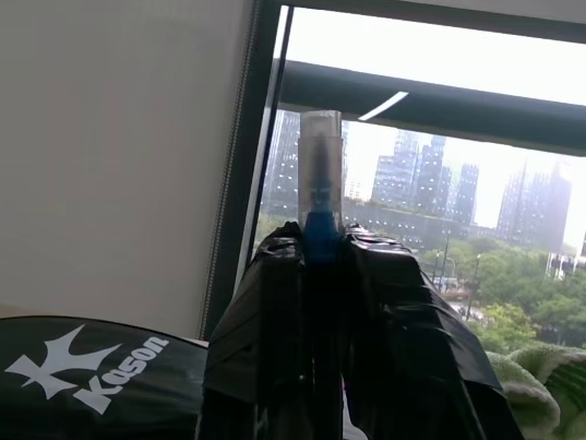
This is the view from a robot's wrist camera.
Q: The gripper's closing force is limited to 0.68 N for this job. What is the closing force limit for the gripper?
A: The closing force limit is 0.68 N.
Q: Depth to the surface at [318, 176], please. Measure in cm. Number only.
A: 8.9
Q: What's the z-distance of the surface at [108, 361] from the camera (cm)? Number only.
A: 33.8
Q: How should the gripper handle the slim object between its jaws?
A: Hold it with a gentle, steady grip so that it doesn't slip or get crushed.
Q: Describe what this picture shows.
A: A black gripper holds a slim object with a clear upper part and a blue lower part in front of a window overlooking trees and tall buildings.
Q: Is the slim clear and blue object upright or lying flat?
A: Upright
